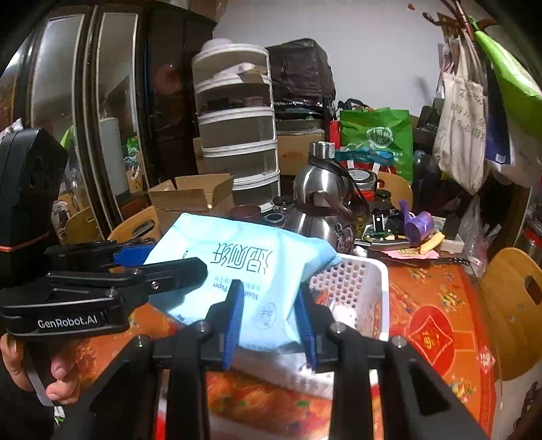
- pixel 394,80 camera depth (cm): 84
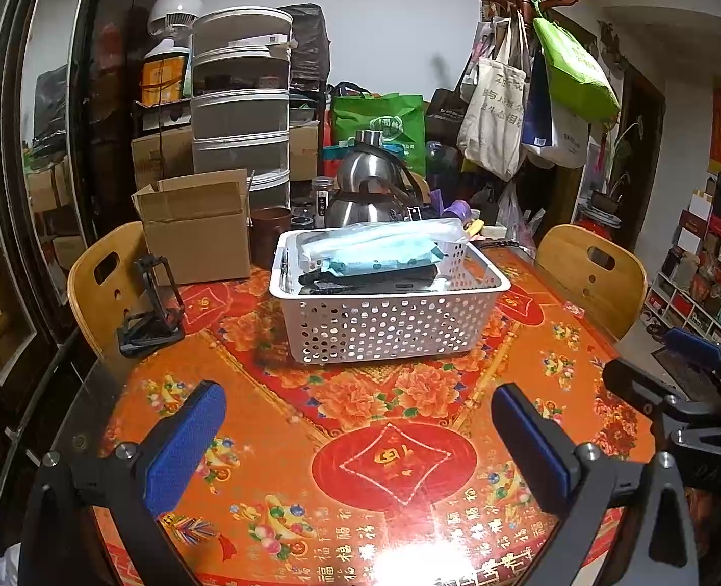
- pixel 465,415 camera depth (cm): 35
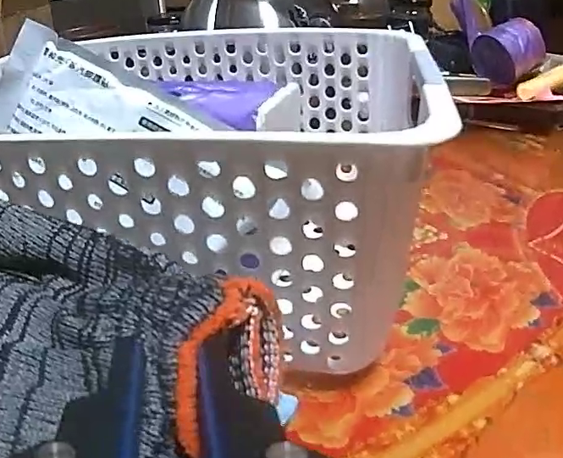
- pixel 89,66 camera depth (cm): 22
